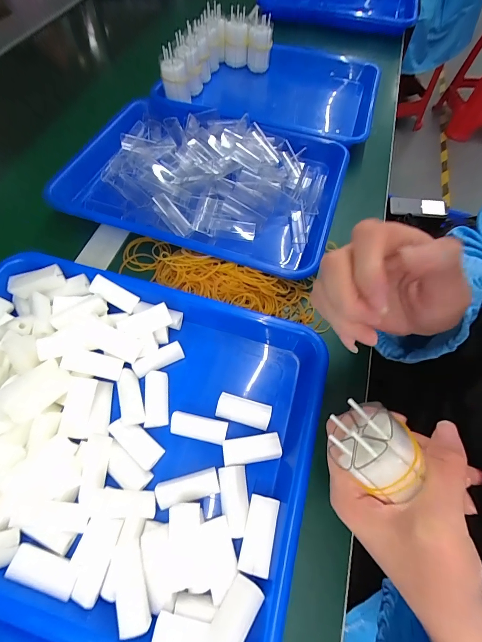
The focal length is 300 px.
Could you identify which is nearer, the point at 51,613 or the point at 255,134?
the point at 51,613

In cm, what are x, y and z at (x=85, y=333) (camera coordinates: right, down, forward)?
(-13.1, 1.0, 25.4)

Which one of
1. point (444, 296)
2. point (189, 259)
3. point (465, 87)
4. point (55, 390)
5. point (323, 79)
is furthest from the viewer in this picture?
point (465, 87)

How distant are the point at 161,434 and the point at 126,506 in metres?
0.054

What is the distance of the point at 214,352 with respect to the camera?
11.47 inches

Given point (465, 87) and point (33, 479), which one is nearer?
point (33, 479)

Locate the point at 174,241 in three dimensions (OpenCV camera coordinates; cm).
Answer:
(-7.2, -8.6, 32.6)

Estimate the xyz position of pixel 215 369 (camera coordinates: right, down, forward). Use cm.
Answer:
(-2.4, 4.6, 28.6)

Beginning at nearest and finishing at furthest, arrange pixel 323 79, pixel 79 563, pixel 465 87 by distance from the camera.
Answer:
pixel 79 563 < pixel 323 79 < pixel 465 87

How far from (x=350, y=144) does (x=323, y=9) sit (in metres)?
0.434

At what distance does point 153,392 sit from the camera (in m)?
0.263

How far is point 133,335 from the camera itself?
26.6 cm

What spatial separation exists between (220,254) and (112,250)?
14.0 centimetres

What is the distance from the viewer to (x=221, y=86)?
0.517m

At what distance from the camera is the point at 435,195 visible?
2.342 meters

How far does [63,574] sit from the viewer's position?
20.0cm

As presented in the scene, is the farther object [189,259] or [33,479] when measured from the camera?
[189,259]

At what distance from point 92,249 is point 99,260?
1.5 cm

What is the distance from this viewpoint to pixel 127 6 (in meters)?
0.713

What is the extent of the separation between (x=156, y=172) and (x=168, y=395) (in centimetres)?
26.4

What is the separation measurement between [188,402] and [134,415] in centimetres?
4.6

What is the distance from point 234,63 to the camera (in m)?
0.526

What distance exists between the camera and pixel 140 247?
35.2 cm
